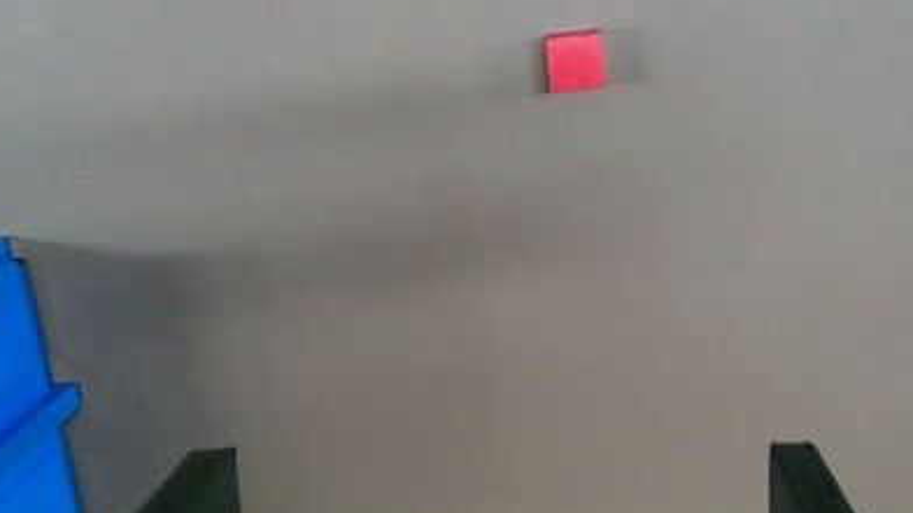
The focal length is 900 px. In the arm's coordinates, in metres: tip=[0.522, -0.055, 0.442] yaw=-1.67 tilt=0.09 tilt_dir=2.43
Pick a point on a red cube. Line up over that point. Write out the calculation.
Red cube: at (574, 61)
Spot straight below the gripper: (576, 96)
Gap right in the picture ≈ -0.001 m
Gap up in the picture ≈ 0.027 m
Picture right, in the arm's axes = (cos(yaw), sin(yaw)) = (cos(-1.67), sin(-1.67)) = (-0.099, -0.995)
Picture up, in the arm's axes = (-sin(yaw), cos(yaw)) = (0.995, -0.099)
Move = gap right × picture right + gap up × picture up = -0.001 × (-0.099, -0.995) + 0.027 × (0.995, -0.099) = (0.027, -0.002) m
Target = tip + move = (0.522, -0.055) + (0.027, -0.002) = (0.549, -0.057) m
Distance to move = √(0.027² + (-0.002)²) = 0.027 m
Lined up to begin with (within 0.02 m)? 0.027 ≥ 0.02, so no
